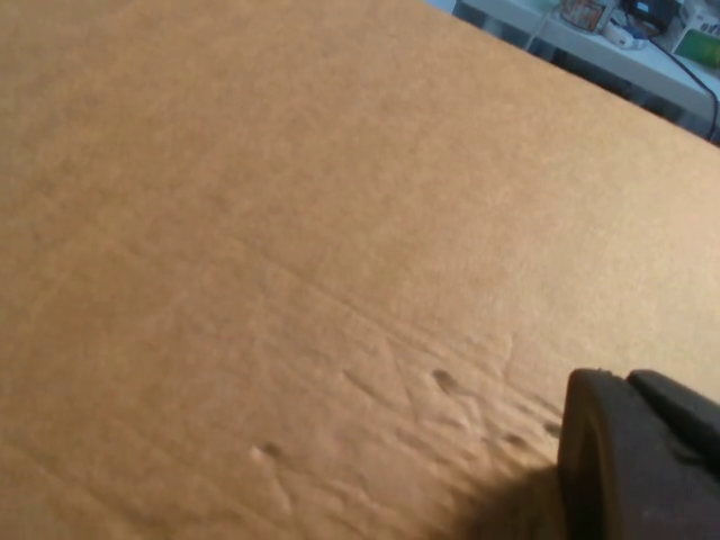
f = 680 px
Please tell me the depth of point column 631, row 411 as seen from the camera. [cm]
approximately 9.8 cm
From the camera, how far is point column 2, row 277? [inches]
approximately 5.2 in
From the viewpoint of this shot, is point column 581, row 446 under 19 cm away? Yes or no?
yes
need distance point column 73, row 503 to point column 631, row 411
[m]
approximately 0.084 m
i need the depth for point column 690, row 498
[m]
approximately 0.075 m
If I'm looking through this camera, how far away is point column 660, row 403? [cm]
approximately 10.1 cm
